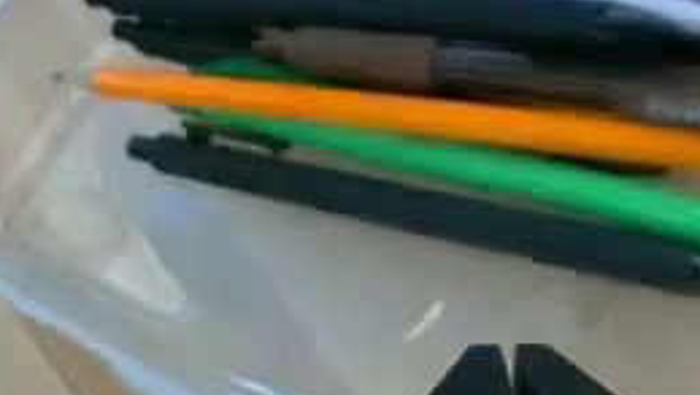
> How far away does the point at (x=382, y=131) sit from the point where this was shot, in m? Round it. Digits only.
0.19
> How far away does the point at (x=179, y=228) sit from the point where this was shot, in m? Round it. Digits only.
0.25
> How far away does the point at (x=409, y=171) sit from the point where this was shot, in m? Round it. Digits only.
0.19
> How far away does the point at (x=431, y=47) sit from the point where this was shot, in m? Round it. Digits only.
0.18
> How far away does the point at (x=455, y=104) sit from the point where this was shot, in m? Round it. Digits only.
0.18
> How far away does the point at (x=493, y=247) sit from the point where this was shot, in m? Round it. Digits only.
0.18
